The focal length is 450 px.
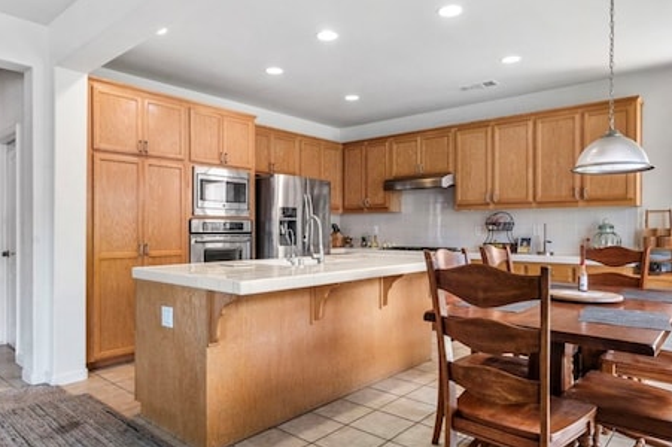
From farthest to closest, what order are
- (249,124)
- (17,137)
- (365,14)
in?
(249,124), (17,137), (365,14)

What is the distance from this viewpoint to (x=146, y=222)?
4.01 meters

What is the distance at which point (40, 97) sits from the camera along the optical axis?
348 centimetres

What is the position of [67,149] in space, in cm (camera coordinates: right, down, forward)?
(-203, -56, 349)

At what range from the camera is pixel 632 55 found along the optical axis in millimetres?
3963

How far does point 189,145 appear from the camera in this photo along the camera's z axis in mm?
4369

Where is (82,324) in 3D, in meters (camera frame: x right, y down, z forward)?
(-1.99, 0.79, 3.56)

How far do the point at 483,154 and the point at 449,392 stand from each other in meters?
3.89

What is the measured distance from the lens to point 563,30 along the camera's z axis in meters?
3.46

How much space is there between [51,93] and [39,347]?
192 cm

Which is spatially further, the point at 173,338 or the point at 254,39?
the point at 254,39

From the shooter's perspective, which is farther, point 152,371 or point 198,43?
point 198,43

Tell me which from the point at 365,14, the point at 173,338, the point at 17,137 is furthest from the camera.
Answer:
the point at 17,137

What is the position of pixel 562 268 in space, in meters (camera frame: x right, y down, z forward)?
(2.18, 0.44, 4.34)

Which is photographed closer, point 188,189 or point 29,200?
point 29,200

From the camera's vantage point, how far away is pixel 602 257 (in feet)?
9.73

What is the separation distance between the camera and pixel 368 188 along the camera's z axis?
6.32 meters

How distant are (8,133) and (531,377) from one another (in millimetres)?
4662

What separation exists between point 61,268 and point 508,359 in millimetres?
3192

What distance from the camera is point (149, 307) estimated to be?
2.65m

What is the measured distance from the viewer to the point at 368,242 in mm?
6607

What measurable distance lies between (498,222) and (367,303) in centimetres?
262

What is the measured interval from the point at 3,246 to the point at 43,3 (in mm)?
2622
